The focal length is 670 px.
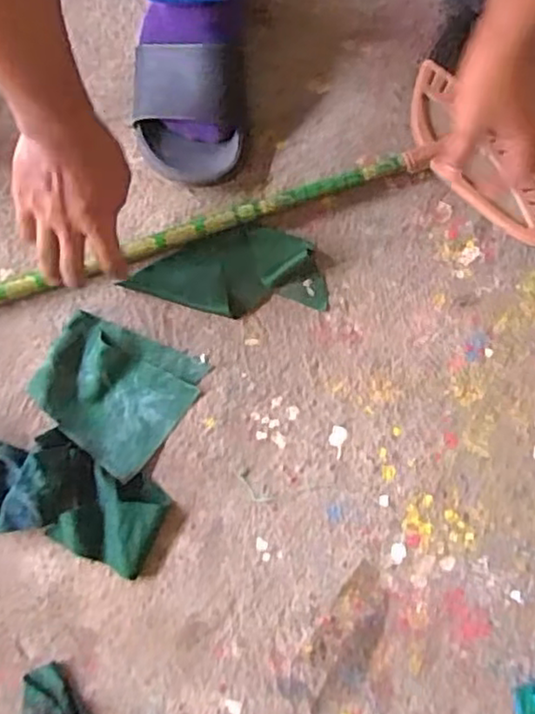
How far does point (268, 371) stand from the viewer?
0.644 m

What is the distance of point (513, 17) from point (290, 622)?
0.511 meters

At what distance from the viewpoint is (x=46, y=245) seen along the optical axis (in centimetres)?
58.5

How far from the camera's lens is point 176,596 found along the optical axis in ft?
2.020

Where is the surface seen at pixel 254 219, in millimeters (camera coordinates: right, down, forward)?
(-12, -134, 653)

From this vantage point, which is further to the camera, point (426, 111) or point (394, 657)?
point (426, 111)

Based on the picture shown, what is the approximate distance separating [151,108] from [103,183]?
0.488ft

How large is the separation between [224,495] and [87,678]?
19.5 centimetres

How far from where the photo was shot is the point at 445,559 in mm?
597

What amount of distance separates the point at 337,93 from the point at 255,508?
1.386 ft

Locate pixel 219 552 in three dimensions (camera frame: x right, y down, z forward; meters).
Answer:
(-0.043, 0.176, 0.620)

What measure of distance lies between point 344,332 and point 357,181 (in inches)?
5.91

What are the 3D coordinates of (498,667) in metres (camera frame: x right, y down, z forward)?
(0.198, 0.265, 0.577)

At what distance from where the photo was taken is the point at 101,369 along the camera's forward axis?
0.649 meters

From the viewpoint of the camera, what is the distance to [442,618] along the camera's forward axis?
1.935 feet

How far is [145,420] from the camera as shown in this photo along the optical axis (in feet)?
2.099

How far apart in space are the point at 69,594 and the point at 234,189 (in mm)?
407

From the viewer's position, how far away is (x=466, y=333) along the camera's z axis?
0.630m

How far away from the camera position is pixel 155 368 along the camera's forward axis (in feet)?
2.135
